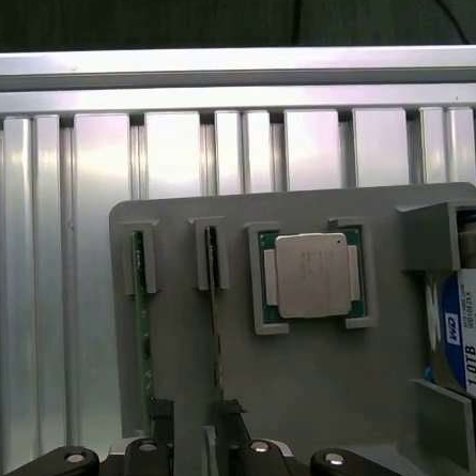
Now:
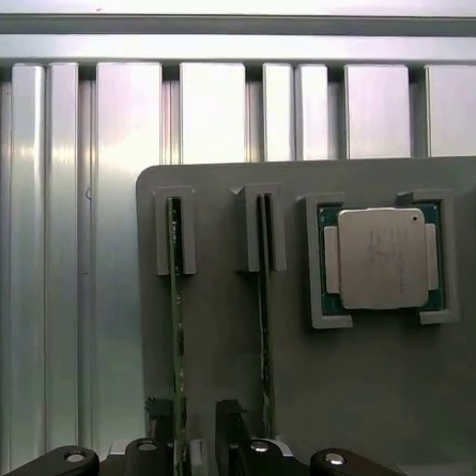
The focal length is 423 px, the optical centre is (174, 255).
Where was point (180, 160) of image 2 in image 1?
[146, 193]
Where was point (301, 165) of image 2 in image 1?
[244, 197]
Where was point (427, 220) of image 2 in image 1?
[349, 243]
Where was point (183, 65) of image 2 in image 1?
[147, 114]
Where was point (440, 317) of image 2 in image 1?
[361, 322]
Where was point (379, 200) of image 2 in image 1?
[311, 226]
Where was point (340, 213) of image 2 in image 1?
[277, 238]
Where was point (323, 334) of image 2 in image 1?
[265, 339]
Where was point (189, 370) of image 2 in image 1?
[156, 371]
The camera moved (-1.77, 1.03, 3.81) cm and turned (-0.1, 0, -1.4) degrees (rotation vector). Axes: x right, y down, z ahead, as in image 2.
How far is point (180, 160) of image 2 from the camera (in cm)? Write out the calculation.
Same point in image 1: (146, 193)
Lens distortion: small
With the camera's turn undone = (146, 193) rotated by (0.1, 0, 1.4) degrees = (148, 192)
Shift in x = 148 − 180 = -32 px
Pixels from centre = 148 − 174 = -26 px
Depth = (focal length × move right − pixels from centre × move ahead) / shift = (423 × (-1.77) − (-26) × 3.81) / (-32) = (-748.71 − (-99.06)) / (-32) = -649.65 / (-32) = 20.3 cm
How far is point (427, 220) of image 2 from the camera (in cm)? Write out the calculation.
Same point in image 1: (349, 243)
Lens distortion: small
With the camera's turn undone = (349, 243) rotated by (0.1, 0, 1.4) degrees = (349, 247)
Shift in x = 349 − 427 = -78 px
Pixels from centre = 349 − 174 = 175 px
Depth = (focal length × move right − pixels from centre × move ahead) / shift = (423 × (-1.77) − 175 × 3.81) / (-78) = (-748.71 − 666.75) / (-78) = -1415.46 / (-78) = 18.1 cm
